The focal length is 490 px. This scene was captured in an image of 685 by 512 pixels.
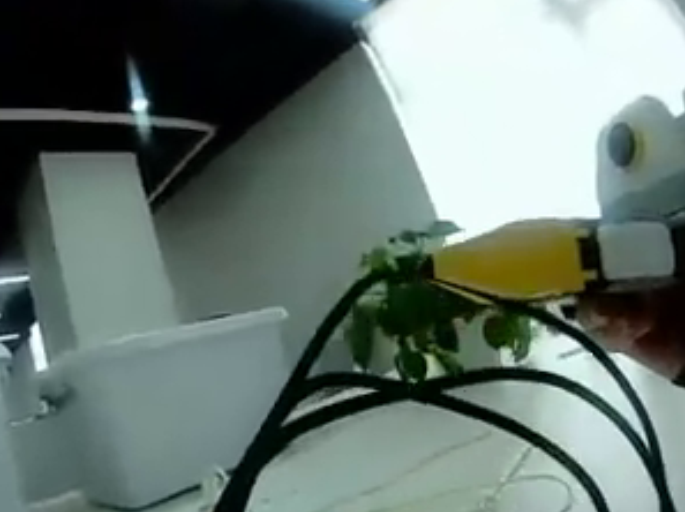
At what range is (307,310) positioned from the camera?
3.38 meters

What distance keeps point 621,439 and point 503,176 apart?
7.780 ft

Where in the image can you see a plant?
[418,317]

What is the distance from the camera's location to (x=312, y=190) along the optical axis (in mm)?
3334

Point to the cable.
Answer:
(485, 420)

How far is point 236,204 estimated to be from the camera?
151.06 inches

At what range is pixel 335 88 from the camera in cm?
315.3

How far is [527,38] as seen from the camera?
7.879 feet

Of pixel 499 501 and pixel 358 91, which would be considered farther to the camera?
pixel 358 91

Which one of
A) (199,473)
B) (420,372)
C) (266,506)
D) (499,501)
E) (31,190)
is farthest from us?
(31,190)

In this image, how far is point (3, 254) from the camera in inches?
159.33

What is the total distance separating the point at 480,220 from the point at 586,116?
857mm

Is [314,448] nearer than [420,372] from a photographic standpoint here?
Yes

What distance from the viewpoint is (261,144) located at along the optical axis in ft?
11.89

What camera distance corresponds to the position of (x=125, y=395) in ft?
1.94

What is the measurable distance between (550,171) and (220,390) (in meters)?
2.25

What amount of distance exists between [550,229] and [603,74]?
8.614 ft

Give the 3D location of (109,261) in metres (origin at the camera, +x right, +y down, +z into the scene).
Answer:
(-1.475, 0.012, 2.862)

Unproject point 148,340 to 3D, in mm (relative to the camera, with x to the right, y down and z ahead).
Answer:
(-268, 115, 632)
